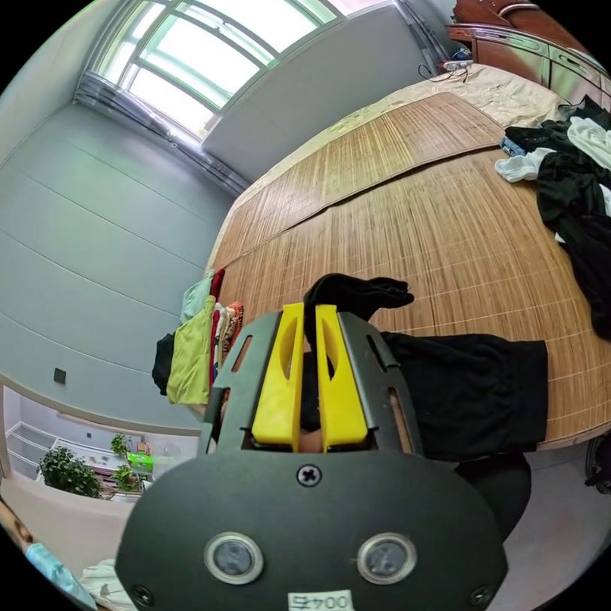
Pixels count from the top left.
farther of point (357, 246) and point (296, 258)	point (296, 258)
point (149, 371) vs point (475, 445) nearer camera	point (475, 445)
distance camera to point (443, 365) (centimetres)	38.2
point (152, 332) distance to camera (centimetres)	187.3
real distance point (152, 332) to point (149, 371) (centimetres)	39.8
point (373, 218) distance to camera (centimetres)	71.0
